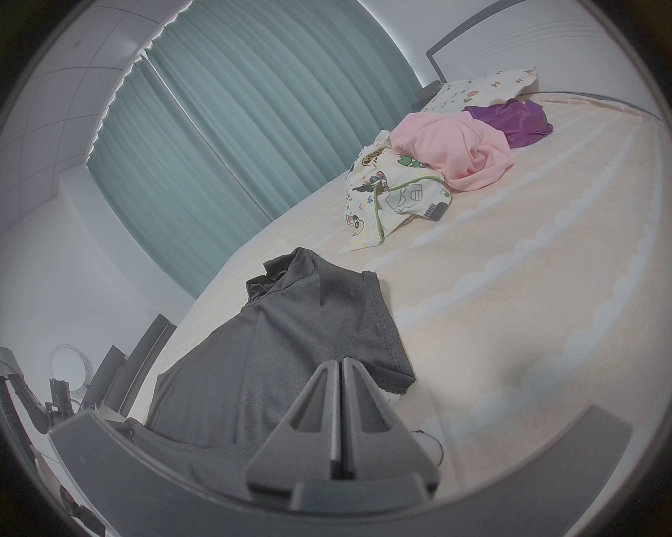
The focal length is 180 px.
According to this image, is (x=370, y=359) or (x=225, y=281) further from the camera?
(x=225, y=281)

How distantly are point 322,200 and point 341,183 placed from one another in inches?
6.51

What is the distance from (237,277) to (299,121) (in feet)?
4.274

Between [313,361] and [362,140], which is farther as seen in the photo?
[362,140]

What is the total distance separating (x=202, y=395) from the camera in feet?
0.594

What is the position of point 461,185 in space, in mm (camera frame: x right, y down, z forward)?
(157, -104, 188)

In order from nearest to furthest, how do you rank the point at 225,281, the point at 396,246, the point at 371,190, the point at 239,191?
the point at 396,246 < the point at 371,190 < the point at 225,281 < the point at 239,191

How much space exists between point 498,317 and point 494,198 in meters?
0.146

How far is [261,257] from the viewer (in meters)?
0.554

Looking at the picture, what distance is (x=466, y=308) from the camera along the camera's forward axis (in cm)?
10.2

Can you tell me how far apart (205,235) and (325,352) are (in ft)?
6.820

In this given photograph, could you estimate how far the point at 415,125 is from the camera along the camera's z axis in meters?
0.197

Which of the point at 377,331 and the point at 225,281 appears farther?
the point at 225,281

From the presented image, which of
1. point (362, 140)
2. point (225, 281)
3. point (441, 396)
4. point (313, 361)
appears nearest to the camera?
point (441, 396)

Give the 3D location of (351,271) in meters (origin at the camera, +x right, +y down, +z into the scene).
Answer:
(0.014, 0.003, 0.160)

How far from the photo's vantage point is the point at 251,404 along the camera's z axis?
135 mm

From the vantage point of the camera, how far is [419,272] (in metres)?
0.150

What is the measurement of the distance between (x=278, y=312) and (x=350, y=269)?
10.2 centimetres

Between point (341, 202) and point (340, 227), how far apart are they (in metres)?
0.166

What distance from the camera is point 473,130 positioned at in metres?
0.163

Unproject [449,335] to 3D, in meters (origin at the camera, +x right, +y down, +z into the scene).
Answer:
(0.071, 0.042, 0.097)

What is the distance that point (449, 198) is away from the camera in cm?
18.9

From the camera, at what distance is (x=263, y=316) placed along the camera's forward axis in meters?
0.238
